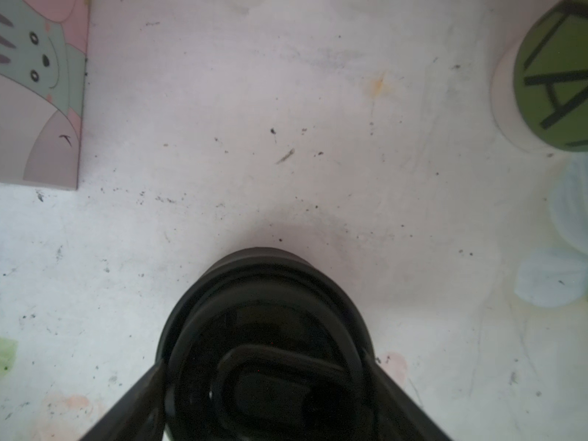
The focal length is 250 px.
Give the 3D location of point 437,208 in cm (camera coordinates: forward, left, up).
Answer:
(14.6, -7.7, 0.5)

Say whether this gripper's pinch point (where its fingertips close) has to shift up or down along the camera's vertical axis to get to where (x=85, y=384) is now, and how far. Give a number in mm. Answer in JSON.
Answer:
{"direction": "down", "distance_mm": 31}

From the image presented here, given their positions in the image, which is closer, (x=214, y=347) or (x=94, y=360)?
(x=214, y=347)

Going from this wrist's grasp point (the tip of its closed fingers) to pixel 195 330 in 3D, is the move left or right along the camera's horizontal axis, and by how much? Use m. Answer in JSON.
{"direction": "left", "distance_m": 0.022}

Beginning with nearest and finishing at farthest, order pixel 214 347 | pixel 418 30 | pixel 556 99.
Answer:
pixel 214 347 → pixel 556 99 → pixel 418 30

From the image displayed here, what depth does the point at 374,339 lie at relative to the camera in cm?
14.1

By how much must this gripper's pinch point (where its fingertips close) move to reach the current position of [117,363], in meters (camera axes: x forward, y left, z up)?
(0.032, 0.086, -0.019)

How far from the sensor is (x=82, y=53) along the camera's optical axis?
0.120 metres

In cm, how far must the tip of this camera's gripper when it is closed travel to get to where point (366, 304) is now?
7.3

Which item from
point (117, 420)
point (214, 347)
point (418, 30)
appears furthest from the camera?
point (418, 30)

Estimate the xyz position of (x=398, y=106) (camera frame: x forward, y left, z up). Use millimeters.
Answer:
(143, -54, 56)

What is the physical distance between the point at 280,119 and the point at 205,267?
0.085 metres

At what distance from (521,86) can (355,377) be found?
0.473 feet

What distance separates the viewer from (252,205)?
13.3cm

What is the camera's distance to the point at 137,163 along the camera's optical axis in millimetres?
125

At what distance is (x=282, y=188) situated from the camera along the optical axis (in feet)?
0.442

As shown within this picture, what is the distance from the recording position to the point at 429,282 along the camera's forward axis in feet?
0.477

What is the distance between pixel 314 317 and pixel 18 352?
0.545 ft

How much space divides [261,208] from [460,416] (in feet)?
0.522

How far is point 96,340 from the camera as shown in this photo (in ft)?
0.398

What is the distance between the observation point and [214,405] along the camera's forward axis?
0.254ft

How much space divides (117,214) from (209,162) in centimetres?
5.6

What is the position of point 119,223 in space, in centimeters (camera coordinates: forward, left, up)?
(12.3, 9.5, -0.2)

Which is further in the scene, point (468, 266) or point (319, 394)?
point (468, 266)

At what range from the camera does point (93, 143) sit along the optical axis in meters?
0.122

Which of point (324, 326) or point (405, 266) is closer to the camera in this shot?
point (324, 326)

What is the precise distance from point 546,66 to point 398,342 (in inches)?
5.30
